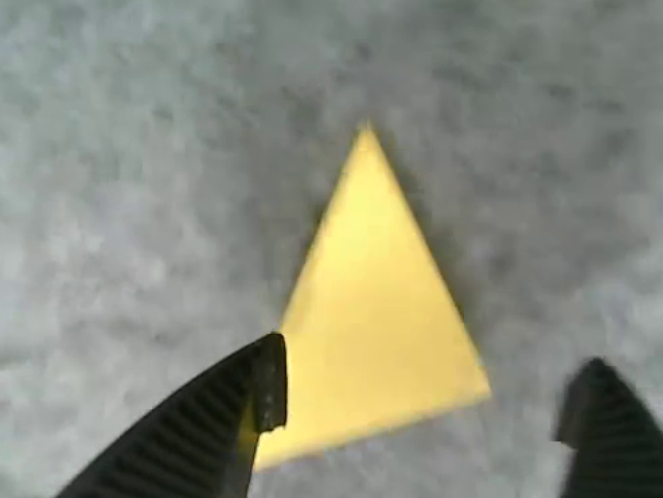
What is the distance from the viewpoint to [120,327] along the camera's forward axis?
141 millimetres

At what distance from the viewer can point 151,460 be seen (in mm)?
89

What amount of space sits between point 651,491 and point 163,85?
0.100m

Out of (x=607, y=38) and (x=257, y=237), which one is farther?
(x=257, y=237)

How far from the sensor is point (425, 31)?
0.335 feet

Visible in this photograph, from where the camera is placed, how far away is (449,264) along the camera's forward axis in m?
0.130

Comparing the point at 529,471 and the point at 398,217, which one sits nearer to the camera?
the point at 398,217

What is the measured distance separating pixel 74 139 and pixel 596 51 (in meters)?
0.094

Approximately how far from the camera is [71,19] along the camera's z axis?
0.102 meters

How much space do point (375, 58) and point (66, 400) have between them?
0.379 feet

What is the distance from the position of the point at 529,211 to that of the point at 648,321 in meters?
0.043

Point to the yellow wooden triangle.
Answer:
(379,312)

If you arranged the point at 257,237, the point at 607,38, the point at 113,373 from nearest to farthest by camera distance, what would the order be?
the point at 607,38, the point at 257,237, the point at 113,373

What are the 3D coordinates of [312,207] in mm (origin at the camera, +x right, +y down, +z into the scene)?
(-4, -8, 122)

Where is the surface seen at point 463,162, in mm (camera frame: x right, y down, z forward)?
(25, -17, 116)

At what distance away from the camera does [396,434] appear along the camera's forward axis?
16.2 centimetres

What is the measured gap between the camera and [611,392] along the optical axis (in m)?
0.105

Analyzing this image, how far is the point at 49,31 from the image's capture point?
0.103 m
